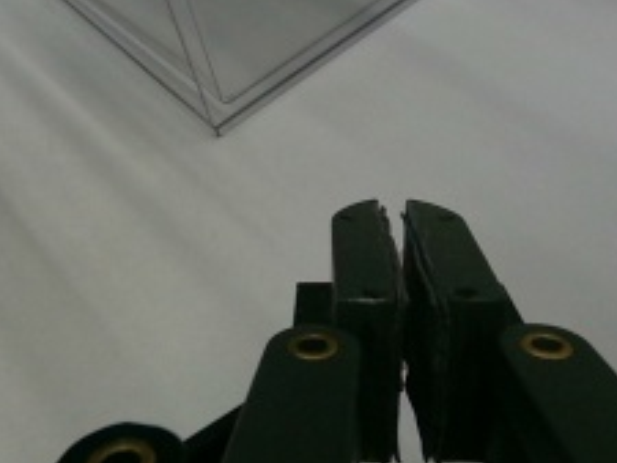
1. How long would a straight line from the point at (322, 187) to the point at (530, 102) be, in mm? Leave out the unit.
88
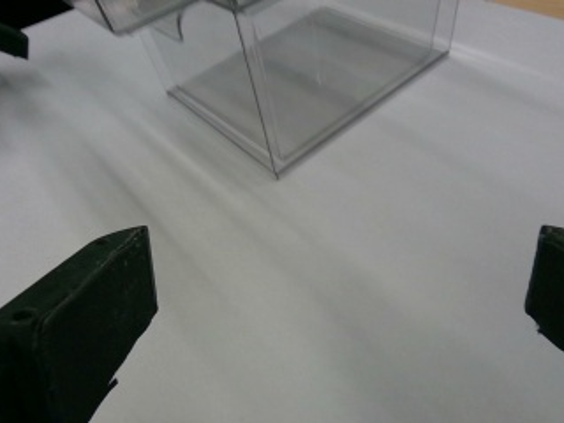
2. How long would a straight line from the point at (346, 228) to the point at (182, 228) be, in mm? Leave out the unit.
101
